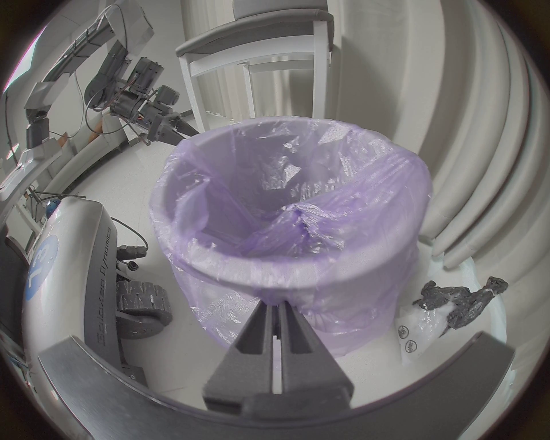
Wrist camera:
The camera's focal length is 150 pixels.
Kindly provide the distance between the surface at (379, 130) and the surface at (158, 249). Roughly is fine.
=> 0.68 meters
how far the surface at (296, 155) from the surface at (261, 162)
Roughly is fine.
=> 0.05 meters
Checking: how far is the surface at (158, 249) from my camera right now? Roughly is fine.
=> 0.33 meters
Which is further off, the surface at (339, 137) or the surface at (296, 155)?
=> the surface at (296, 155)
